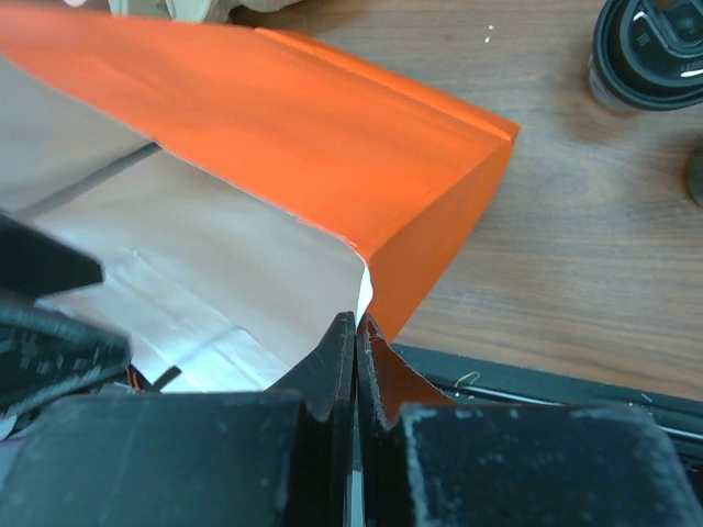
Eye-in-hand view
Q: Depth to the surface at (232, 293), please. Roughly is fine.
A: 26 cm
Q: How distant is the surface at (516, 89) from the surface at (215, 20)? Roughly is fine.
A: 27 cm
Q: What's the z-distance of the surface at (516, 89) from the camera? Roughly is fine.
A: 36 cm
